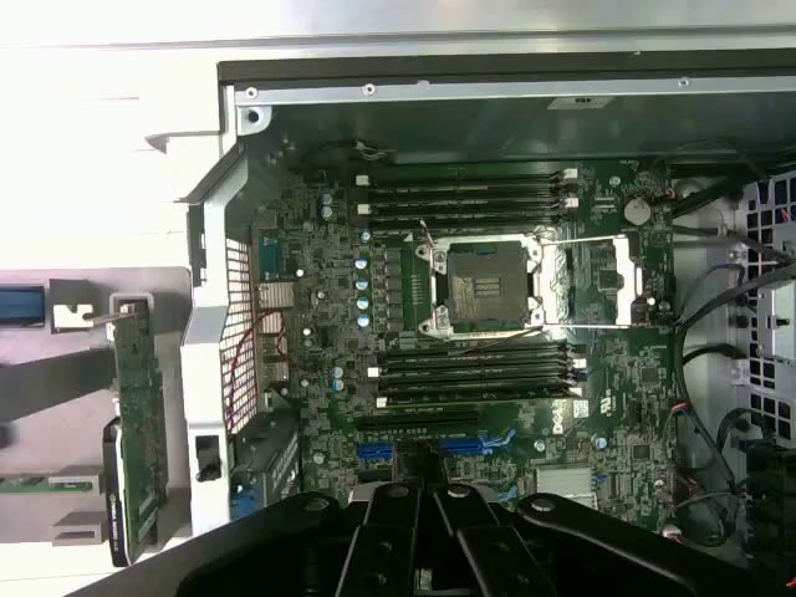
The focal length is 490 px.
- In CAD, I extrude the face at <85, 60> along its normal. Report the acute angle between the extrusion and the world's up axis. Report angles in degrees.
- 0 degrees
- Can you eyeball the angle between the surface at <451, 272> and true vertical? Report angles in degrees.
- 87 degrees
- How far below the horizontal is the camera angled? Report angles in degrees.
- 89 degrees
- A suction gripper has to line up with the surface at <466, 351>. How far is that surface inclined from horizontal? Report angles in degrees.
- 1 degree
